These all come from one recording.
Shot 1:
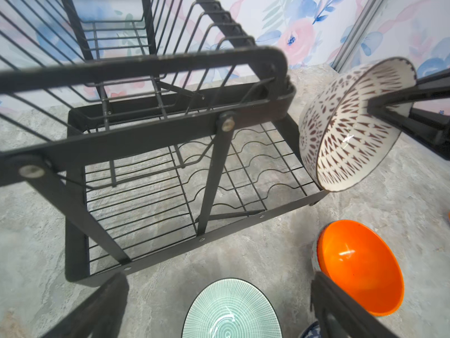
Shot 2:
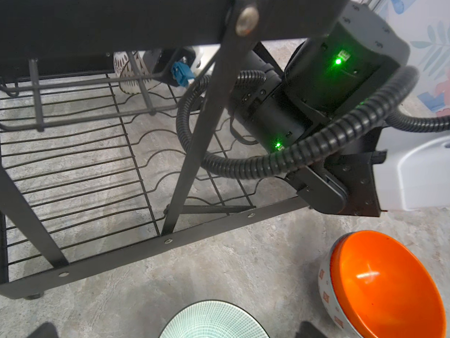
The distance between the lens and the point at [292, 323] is 28.6 cm.
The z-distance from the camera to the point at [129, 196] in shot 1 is 32.9 cm.
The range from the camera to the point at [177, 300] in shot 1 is 26.1 cm.
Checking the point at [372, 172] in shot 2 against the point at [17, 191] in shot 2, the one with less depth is the point at [17, 191] in shot 2.
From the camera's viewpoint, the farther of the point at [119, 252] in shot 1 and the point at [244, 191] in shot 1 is the point at [244, 191] in shot 1.
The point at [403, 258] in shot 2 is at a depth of 30.8 cm.
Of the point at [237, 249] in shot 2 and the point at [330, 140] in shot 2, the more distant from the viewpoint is the point at [237, 249] in shot 2.
